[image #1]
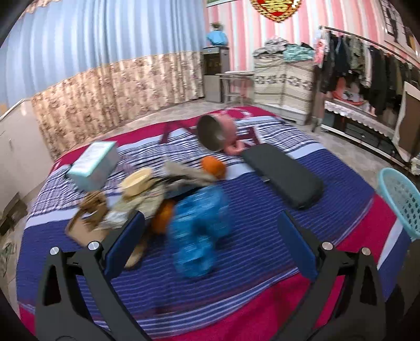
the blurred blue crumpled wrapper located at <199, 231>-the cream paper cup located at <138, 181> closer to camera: the blurred blue crumpled wrapper
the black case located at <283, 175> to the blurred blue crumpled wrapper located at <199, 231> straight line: 0.166 m
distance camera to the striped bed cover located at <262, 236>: 0.177 m
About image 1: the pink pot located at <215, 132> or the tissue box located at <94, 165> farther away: the pink pot
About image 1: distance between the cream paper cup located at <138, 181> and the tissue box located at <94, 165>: 0.107 m
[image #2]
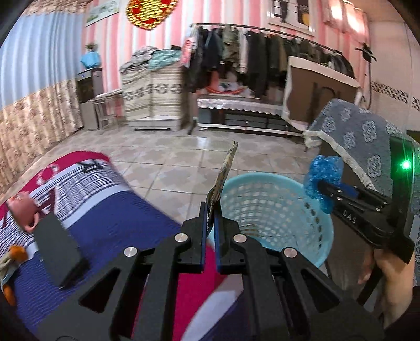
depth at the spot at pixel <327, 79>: 1.237 m
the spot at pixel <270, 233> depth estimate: 0.424 m
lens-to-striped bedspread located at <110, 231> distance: 0.209 m
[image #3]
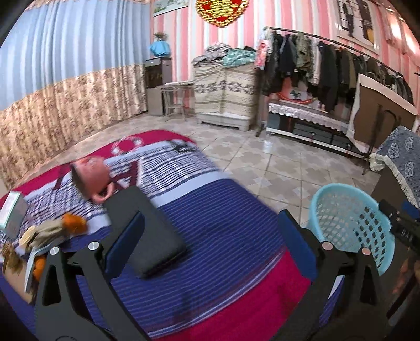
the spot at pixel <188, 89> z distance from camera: 2.232 m
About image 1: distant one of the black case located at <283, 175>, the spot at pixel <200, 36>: the spot at pixel <200, 36>
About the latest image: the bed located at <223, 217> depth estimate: 0.234 m
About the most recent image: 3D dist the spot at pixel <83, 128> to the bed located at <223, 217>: 2.532 m
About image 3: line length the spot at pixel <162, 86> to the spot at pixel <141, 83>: 0.579 m
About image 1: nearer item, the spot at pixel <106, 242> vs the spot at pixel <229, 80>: the spot at pixel <106, 242>
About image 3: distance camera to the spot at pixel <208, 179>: 0.302 m
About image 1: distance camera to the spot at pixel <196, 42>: 2.268 m
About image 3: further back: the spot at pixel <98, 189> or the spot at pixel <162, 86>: the spot at pixel <162, 86>
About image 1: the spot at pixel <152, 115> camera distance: 2.328 m
